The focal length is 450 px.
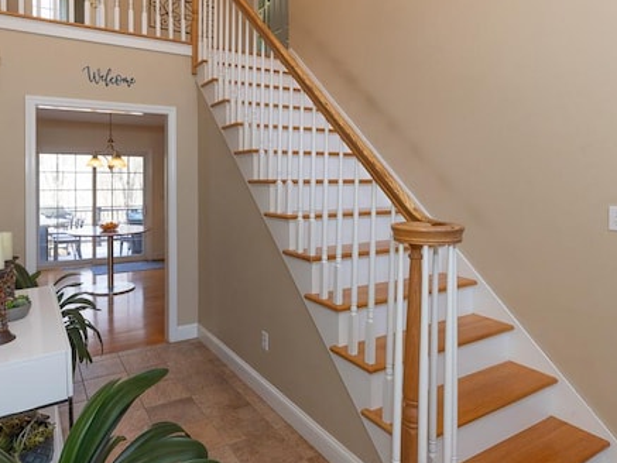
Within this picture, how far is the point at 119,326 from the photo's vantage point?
4447mm

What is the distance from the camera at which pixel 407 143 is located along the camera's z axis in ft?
10.4

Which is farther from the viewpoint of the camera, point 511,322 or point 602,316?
point 511,322

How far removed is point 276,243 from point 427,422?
1.39 meters

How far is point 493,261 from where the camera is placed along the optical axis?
265 cm

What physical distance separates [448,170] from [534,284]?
865 millimetres

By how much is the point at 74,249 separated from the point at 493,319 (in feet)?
25.3

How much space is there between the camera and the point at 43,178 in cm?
763

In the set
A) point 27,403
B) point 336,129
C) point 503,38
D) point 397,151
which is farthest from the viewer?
point 397,151

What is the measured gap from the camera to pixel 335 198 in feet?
10.0

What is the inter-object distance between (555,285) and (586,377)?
1.52 feet

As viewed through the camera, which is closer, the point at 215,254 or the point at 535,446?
the point at 535,446

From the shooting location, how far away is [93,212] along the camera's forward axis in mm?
8212

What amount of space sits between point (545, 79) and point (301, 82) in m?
1.27

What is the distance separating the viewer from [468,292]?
2736 millimetres

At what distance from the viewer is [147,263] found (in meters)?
8.43

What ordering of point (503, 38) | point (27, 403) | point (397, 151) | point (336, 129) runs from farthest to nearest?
point (397, 151) → point (503, 38) → point (336, 129) → point (27, 403)

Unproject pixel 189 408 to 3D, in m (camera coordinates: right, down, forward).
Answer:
(-0.75, 1.12, 2.78)

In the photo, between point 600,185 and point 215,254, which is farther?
point 215,254

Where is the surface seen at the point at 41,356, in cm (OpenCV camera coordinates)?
(-86, 40, 141)

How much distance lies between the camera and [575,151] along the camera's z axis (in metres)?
2.24

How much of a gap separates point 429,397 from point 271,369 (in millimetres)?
1339

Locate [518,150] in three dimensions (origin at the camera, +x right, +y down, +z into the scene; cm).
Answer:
(115, -44, 248)
